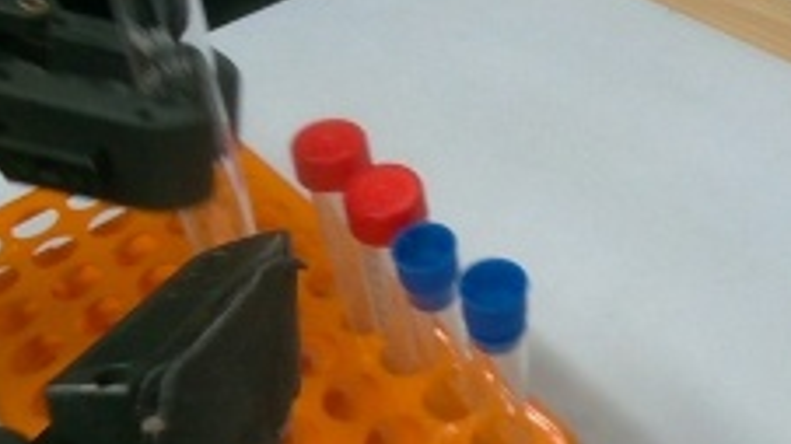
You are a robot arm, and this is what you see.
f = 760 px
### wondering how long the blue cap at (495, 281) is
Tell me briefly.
Roughly 0.021 m at its longest.

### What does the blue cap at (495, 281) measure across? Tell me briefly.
Somewhere near 0.013 m.

